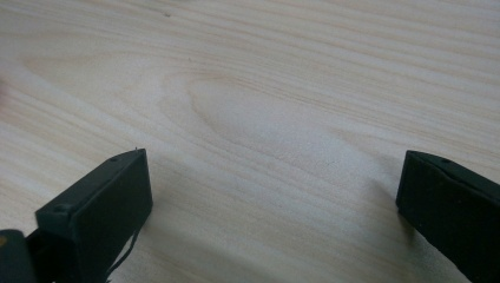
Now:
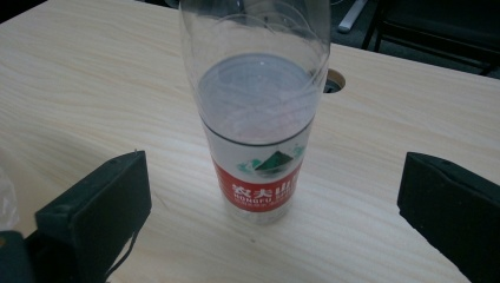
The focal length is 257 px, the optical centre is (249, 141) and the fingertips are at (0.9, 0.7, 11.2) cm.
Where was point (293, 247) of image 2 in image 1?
[223, 18]
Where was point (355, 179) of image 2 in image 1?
out of view
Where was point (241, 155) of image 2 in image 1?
out of view
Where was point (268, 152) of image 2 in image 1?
out of view
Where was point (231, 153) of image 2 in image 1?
out of view
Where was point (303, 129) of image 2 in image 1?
out of view
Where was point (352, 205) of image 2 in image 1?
out of view
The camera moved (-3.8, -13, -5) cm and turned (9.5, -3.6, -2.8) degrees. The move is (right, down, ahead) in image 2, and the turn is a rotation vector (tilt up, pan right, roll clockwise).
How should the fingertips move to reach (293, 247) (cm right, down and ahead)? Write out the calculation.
Same point in image 1: (223, 18)
Lens distortion: small
Without the rotation = (223, 18) rotated by (-9.5, 3.6, 2.8) degrees = (245, 67)
Disparity in y = 67 − 247 = -180 px
Pixels from centre = 67 − 141 = -74 px
Depth = (focal length × move down − pixels from centre × move ahead) / disparity = (257 × (-13) − (-74) × (-5)) / (-180) = (-3341 − 370) / (-180) = -3711 / (-180) = 20.6 cm
Right of the camera = (x − centre x) × depth / focal length = (293 − 249) × 20.6 / 257 = 3.5 cm
Down from the camera = (y − centre y) × depth / focal length = (247 − 141) × 20.6 / 257 = 8.5 cm
From the fingertips = (right, down, depth) − fingertips = (3.5, 8.5, 20.6) − (0.9, 0.7, 11.2) = (2.6, 7.8, 9.4) cm
Would the fingertips close on that exact spot? no
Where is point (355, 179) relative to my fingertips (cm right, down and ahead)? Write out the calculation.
Same point in image 1: out of view, so can't triangulate
Depth ≈ 23.9 cm
Right of the camera = (x − centre x) × depth / focal length = (355 − 249) × 23.9 / 257 = 9.9 cm
Down from the camera = (y − centre y) × depth / focal length = (179 − 141) × 23.9 / 257 = 3.5 cm
From the fingertips = (right, down, depth) − fingertips = (9.9, 3.5, 23.9) − (0.9, 0.7, 11.2) = (9.0, 2.8, 12.7) cm
Would the fingertips close on that exact spot? no
